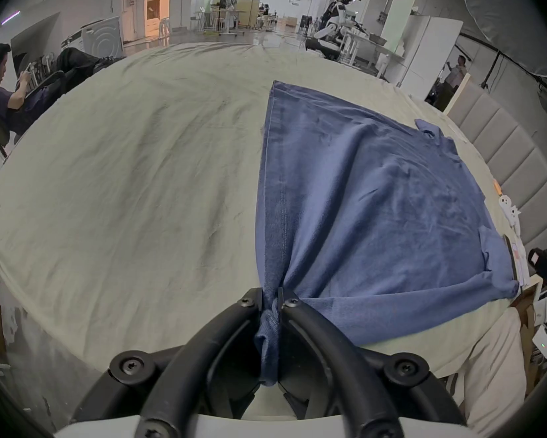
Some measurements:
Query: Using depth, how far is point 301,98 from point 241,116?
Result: About 14.0cm, straight-line.
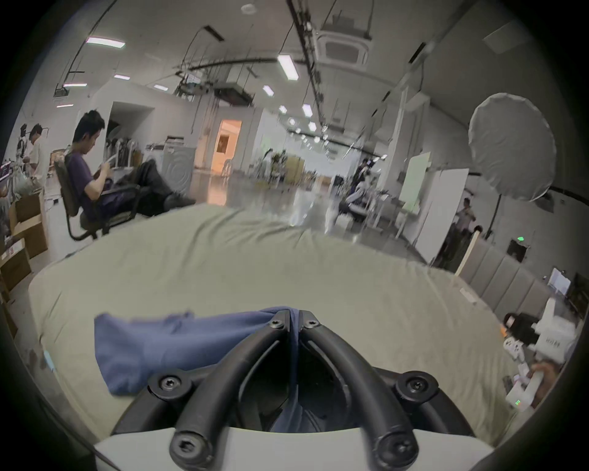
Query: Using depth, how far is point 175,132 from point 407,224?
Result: About 845.8cm, straight-line.
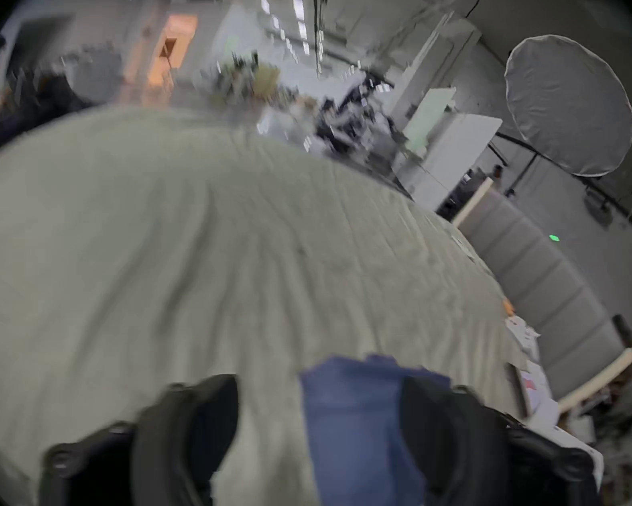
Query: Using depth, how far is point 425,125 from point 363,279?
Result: About 420.8cm, straight-line.
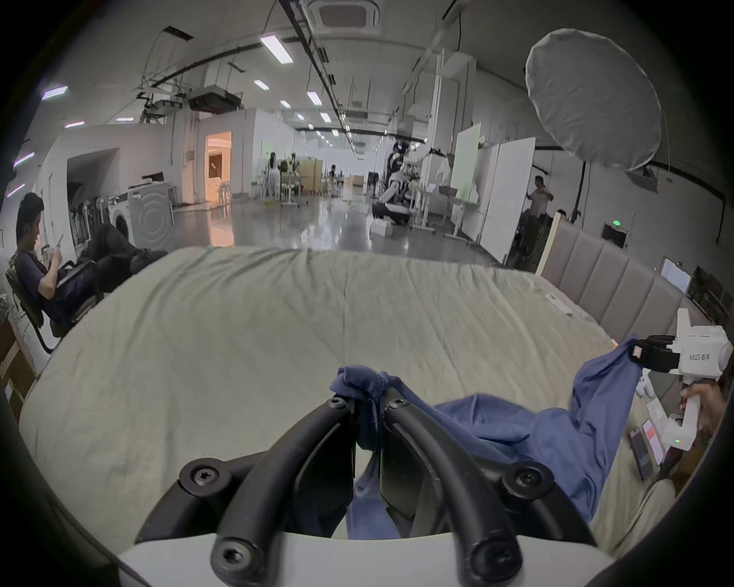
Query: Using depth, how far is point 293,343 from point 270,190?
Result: About 641.5cm, straight-line.
